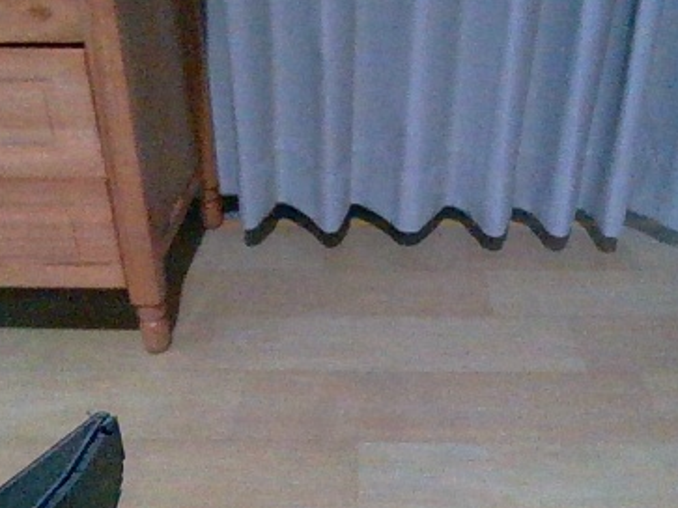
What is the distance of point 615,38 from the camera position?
38.50 inches

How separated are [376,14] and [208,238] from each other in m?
0.477

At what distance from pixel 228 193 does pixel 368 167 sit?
228 millimetres

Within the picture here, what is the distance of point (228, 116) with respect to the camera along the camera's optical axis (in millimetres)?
1111

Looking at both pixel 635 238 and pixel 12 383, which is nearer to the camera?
pixel 12 383

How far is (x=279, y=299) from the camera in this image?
1.121 m

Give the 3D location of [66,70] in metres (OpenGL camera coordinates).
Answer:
(-0.293, 0.198, -0.812)

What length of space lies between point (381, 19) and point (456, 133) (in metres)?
0.189

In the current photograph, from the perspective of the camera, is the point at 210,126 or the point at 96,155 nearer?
the point at 96,155

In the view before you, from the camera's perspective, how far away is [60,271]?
3.000 ft

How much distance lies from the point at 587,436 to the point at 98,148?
653mm

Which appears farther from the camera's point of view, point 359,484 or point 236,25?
point 236,25

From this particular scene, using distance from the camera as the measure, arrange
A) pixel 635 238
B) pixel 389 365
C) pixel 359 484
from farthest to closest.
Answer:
pixel 635 238, pixel 389 365, pixel 359 484

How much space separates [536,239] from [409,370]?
415 mm

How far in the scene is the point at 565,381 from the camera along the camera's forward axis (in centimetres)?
94.2

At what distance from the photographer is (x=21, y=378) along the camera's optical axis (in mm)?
959

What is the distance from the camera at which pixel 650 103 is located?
3.368ft

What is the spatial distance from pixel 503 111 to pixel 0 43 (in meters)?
0.627

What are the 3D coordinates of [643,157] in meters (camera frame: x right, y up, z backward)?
(0.440, 0.139, -1.063)

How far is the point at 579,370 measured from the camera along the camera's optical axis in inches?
37.98

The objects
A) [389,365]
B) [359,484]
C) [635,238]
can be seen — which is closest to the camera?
[359,484]

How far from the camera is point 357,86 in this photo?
1.084m

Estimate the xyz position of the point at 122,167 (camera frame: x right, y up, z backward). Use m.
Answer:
(-0.244, 0.098, -0.849)
